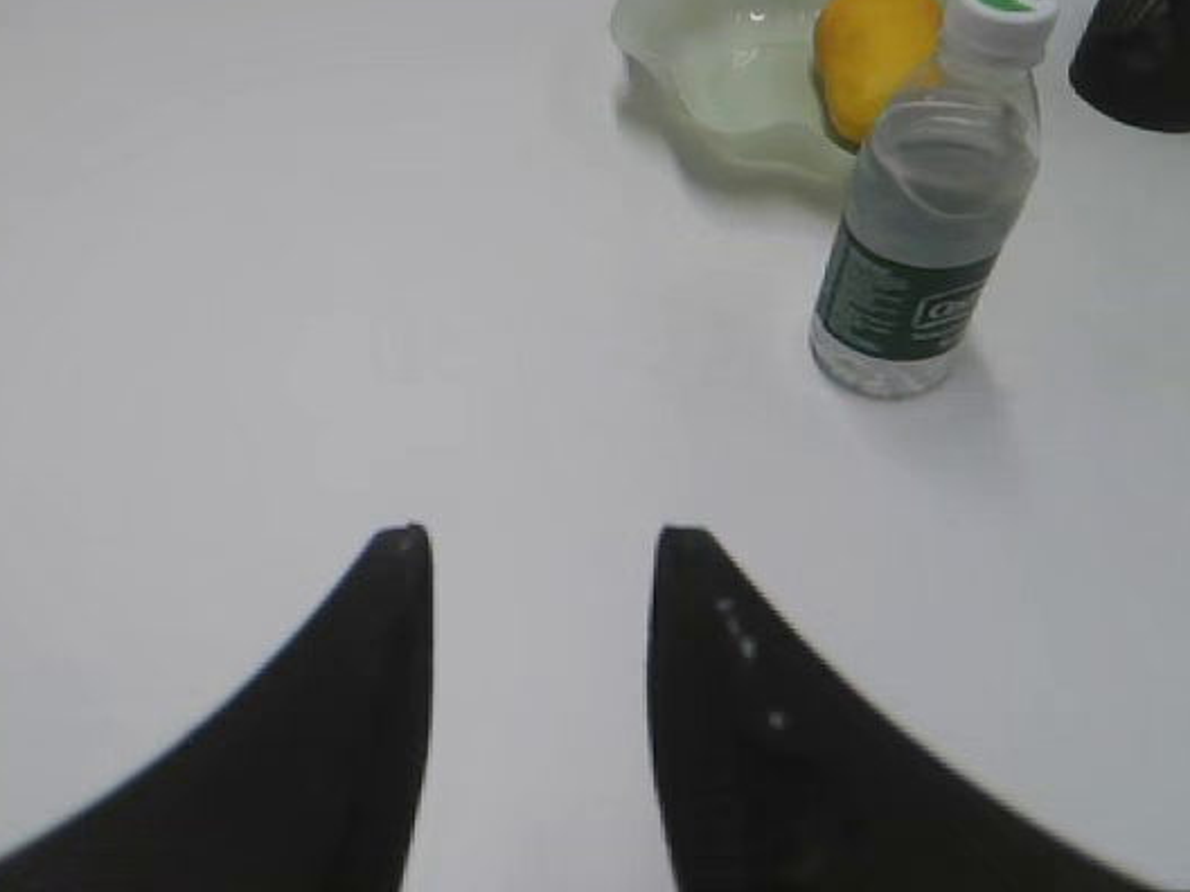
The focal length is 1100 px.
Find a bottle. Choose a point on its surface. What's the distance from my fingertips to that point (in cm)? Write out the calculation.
Where the fingertips would meet: at (539, 637), depth ≈ 12.0 cm
Bottle: at (947, 161), depth ≈ 36.6 cm
Ahead = object depth − fingertip depth = 36.6 − 12.0 = 24.6 cm
Right of the fingertips ≈ 14.0 cm
Down from the fingertips ≈ -8.5 cm
Straight-line distance = √(ahead² + right² + down²) = √(24.6² + 14.0² + (-8.5)²) = 29.6 cm
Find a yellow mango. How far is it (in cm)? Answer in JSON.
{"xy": [877, 30], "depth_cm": 53.8}
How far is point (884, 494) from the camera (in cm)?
41.7
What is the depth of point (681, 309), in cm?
48.1
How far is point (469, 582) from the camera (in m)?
0.390
